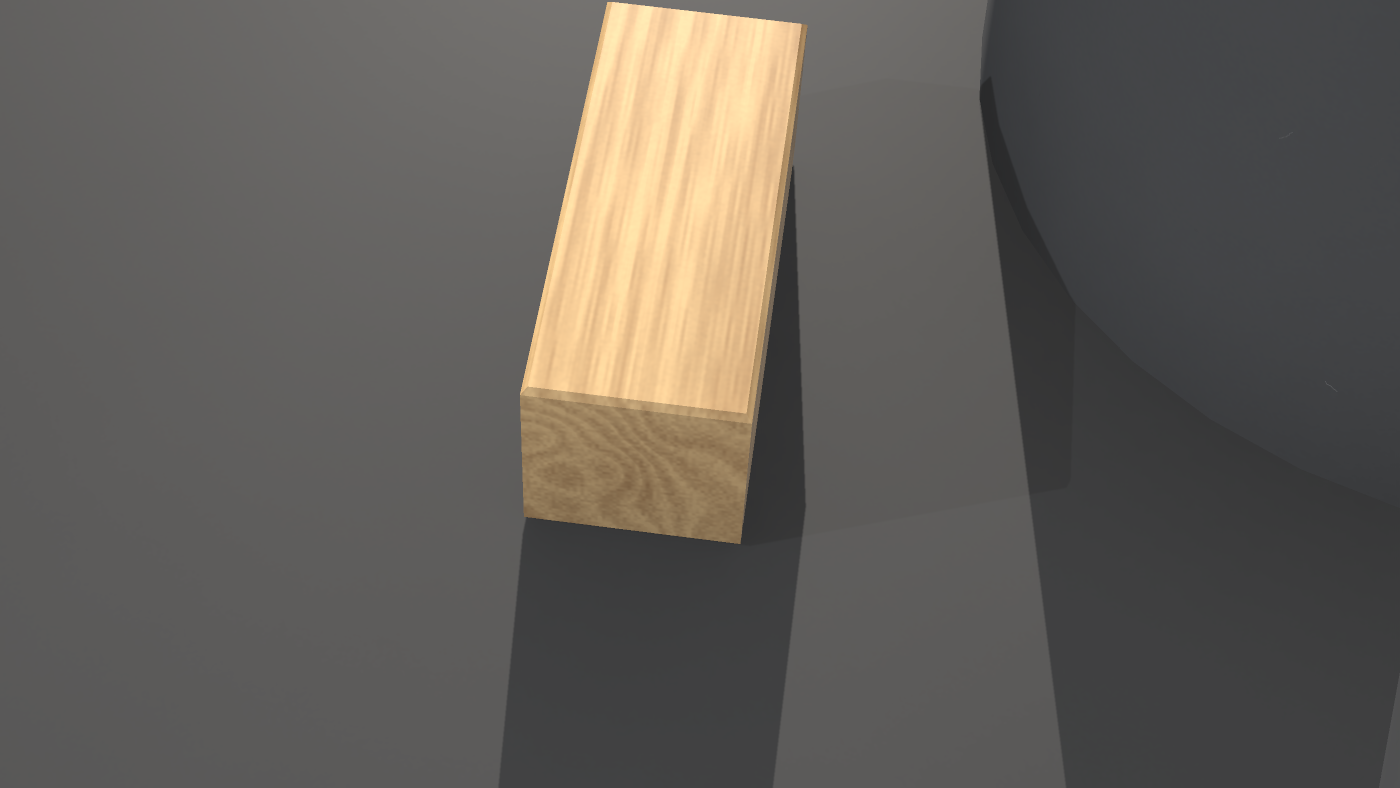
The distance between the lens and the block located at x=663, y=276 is 0.30 meters.
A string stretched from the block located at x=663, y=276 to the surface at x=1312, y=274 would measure 0.08 meters.
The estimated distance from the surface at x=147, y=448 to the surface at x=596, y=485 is 0.06 meters.
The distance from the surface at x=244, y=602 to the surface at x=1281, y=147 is 0.14 meters.
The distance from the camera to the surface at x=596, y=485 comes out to 0.30 meters.
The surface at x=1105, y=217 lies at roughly 0.32 meters from the camera.
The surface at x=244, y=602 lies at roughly 0.30 meters from the camera.
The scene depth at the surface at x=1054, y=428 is 0.32 meters.
